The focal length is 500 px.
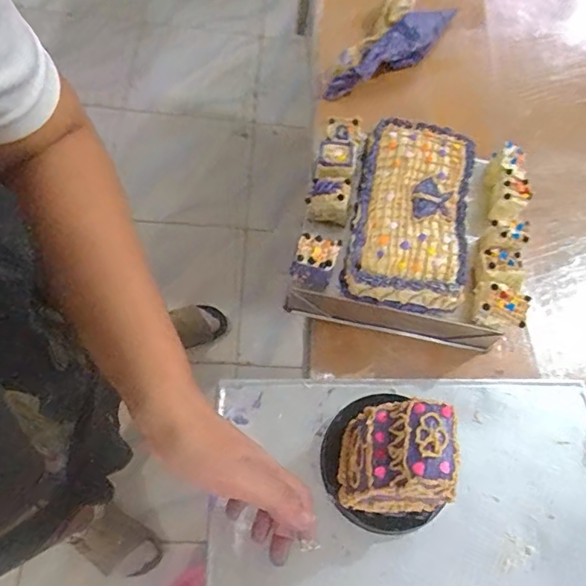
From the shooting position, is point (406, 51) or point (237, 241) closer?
point (406, 51)

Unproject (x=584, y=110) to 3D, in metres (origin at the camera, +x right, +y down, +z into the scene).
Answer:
(0.357, -0.223, 0.605)

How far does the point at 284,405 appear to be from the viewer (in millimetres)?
452

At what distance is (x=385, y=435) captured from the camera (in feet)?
1.197

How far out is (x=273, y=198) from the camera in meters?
1.419

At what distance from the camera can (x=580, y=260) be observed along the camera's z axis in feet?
1.734

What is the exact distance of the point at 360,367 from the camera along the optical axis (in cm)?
47.9

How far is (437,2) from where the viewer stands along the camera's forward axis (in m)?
0.777

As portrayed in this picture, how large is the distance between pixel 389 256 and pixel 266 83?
1.331 m

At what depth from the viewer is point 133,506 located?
1033 mm

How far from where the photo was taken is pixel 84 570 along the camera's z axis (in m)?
1.001

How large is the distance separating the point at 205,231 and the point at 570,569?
1232mm

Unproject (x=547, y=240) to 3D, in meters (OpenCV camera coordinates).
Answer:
(0.285, -0.059, 0.549)

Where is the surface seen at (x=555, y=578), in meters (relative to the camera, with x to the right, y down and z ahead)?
(0.217, 0.237, 0.396)

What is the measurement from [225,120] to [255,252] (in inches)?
19.17

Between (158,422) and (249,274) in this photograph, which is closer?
(158,422)

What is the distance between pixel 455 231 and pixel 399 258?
0.198ft

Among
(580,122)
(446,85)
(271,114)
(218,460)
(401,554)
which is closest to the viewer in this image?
(218,460)

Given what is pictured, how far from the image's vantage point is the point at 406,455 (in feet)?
1.115

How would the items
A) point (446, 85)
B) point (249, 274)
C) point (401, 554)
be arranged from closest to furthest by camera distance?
1. point (401, 554)
2. point (446, 85)
3. point (249, 274)

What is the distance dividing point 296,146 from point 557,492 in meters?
1.189

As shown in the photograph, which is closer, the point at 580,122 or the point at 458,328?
the point at 458,328

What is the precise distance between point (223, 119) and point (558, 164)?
48.45 inches
